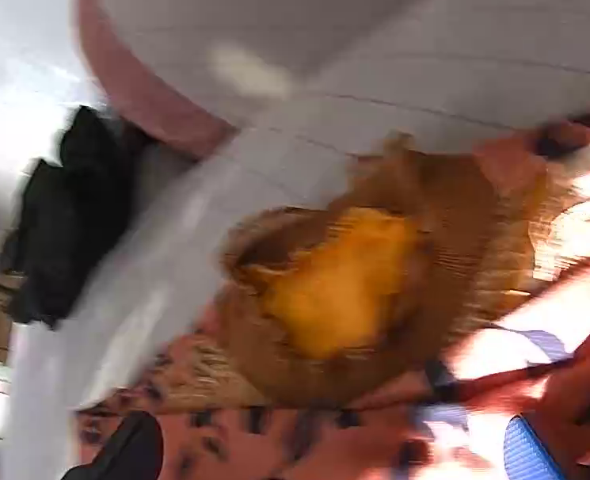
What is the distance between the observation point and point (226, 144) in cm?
39.7

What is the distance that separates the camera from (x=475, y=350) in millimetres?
137

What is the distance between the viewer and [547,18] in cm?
17.9

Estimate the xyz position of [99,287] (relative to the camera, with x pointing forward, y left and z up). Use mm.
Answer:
(466, 199, -46)

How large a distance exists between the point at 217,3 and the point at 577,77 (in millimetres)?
244

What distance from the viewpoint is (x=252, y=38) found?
323mm

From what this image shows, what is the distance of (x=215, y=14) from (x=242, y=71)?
49 millimetres

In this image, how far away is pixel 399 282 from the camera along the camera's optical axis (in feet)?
0.561

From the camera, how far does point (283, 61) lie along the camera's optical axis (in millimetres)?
332

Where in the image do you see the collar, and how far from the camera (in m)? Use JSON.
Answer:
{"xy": [352, 283], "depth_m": 0.187}

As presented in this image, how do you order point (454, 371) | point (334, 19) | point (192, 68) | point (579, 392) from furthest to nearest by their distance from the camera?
point (192, 68), point (334, 19), point (454, 371), point (579, 392)

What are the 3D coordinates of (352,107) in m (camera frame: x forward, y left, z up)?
(0.268, -0.032, 0.075)

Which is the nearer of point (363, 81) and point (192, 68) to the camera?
point (363, 81)

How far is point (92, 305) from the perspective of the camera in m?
0.460

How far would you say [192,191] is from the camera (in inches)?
15.94

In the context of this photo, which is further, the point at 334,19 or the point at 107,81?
the point at 107,81

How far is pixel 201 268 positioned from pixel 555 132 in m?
0.234
